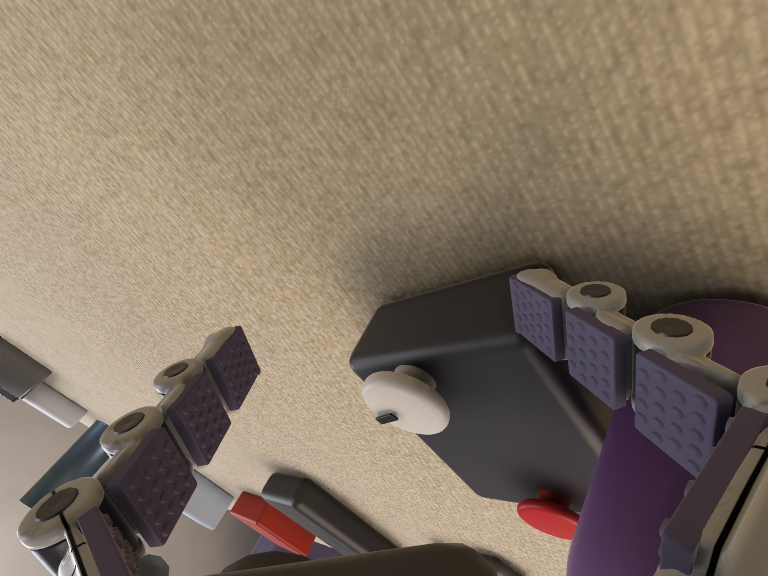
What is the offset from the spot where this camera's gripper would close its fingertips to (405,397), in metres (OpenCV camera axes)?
(0.006, 0.034, 0.016)

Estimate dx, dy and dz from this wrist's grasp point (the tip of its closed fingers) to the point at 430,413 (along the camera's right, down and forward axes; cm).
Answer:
(1.6, 4.1, 1.7)

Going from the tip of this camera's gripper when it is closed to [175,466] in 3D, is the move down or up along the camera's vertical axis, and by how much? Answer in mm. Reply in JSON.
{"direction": "down", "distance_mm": 35}

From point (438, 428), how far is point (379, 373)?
3.6 cm

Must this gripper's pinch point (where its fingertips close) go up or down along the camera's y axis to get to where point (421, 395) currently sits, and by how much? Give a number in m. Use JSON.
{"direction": "down", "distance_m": 0.032}

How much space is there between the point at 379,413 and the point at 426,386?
0.036 m

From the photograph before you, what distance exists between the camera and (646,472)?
0.114 meters

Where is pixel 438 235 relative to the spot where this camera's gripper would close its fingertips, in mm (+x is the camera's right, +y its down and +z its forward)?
(23, -38, 40)

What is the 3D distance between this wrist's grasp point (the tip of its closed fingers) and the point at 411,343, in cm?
3.9

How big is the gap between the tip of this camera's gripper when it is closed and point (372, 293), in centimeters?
9.2

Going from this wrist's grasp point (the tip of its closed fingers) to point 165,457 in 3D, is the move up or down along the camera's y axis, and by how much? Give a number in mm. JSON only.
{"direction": "down", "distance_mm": 31}

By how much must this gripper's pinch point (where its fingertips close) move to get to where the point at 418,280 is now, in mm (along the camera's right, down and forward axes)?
(16, -16, 67)

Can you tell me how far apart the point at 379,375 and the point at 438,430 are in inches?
1.46

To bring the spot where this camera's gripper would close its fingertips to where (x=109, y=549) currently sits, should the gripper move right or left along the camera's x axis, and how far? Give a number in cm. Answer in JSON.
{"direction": "left", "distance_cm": 5.3}

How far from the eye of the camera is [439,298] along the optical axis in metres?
0.198

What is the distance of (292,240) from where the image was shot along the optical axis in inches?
9.30

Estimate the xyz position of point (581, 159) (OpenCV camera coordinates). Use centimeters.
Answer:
(7.1, -4.6, 14.0)

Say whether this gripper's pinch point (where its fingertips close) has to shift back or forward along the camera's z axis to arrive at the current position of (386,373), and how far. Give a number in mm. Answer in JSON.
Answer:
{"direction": "forward", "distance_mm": 19}

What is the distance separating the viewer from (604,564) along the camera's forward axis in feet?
0.341

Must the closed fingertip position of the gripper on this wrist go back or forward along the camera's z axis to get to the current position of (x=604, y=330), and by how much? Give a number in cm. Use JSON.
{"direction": "back", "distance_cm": 5.5}
